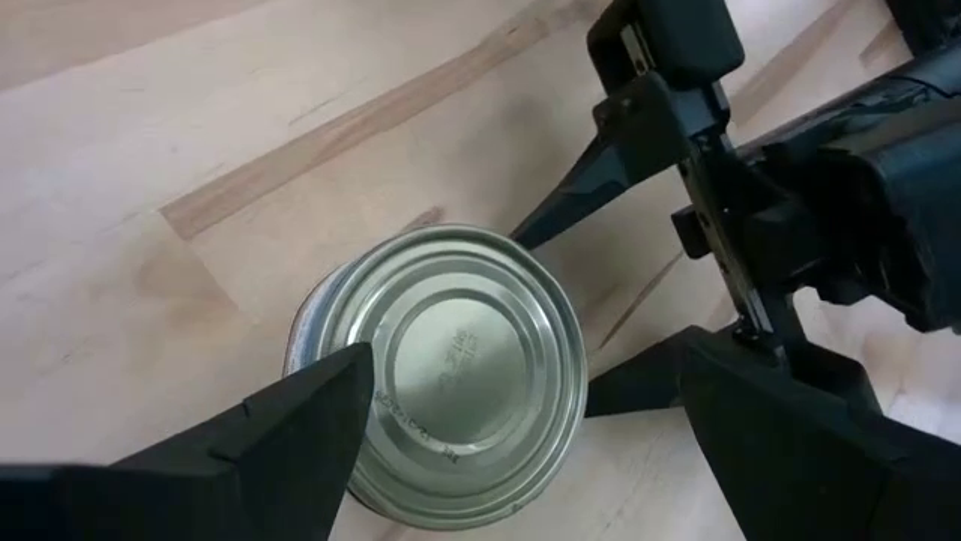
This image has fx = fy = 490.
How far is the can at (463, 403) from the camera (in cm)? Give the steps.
Physical size ~ 7.6 cm
Opposite edges: (378, 246), (520, 508)
Size in the image = sqrt((520 - 378)**2 + (508 - 246)**2) = 298 px
Distance from the camera = focal length * physical size / size in the image = 490 * 7.6 / 298 = 12.5 cm
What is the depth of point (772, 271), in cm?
16.1
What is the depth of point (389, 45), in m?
0.182
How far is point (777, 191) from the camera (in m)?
0.155
